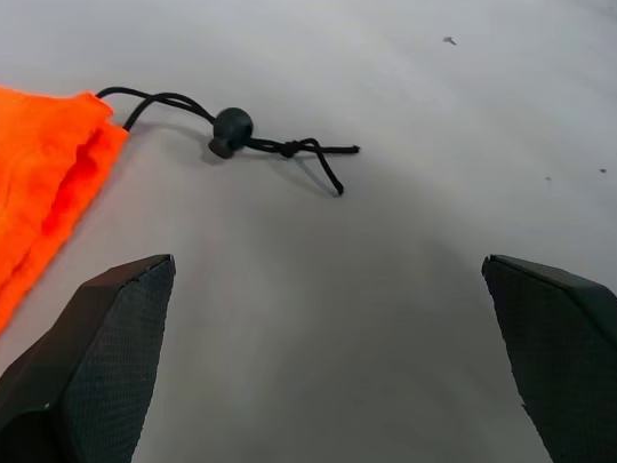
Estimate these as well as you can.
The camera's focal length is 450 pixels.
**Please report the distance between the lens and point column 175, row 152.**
16.6 centimeters or so.

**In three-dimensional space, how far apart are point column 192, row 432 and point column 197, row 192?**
I get 8.1 centimeters.

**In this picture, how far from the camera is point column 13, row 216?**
Estimated at 12.9 centimeters.

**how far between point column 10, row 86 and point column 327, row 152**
About 12.8 centimeters.

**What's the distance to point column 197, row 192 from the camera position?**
Its depth is about 15.6 centimeters.

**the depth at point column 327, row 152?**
About 17.7 centimeters from the camera.

